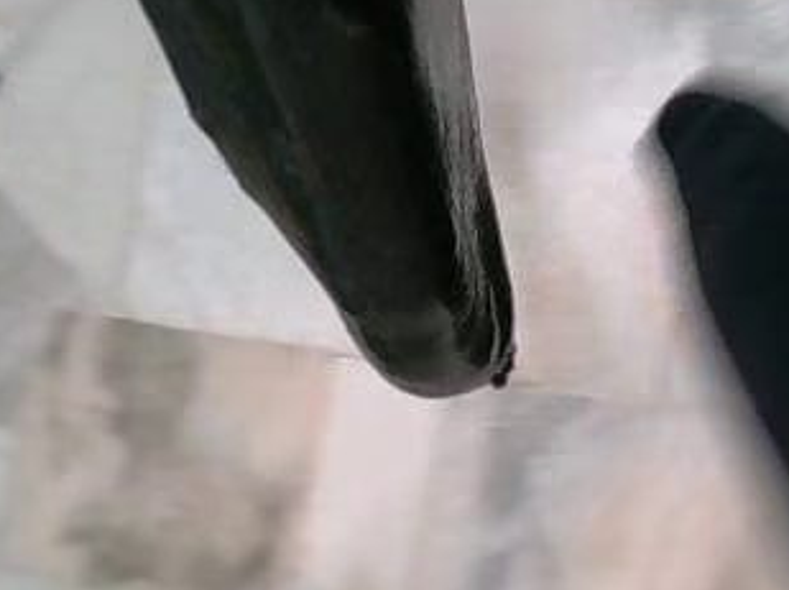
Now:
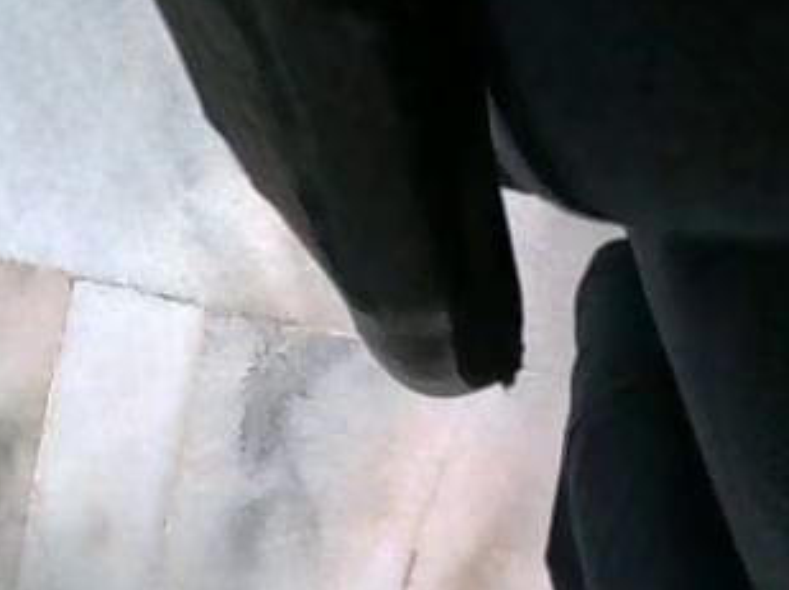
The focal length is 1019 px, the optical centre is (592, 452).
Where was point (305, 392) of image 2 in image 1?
[542, 449]
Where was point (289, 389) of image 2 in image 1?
[528, 447]
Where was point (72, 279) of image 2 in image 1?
[332, 357]
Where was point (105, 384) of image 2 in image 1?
[363, 449]
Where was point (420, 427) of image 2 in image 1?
[651, 480]
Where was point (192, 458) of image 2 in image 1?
[441, 514]
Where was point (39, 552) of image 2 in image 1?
out of view
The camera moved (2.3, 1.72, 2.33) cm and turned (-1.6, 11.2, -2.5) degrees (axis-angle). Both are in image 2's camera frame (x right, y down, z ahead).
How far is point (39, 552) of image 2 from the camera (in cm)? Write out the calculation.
Match in image 1: out of view, so can't triangulate
Depth ≈ 90.3 cm
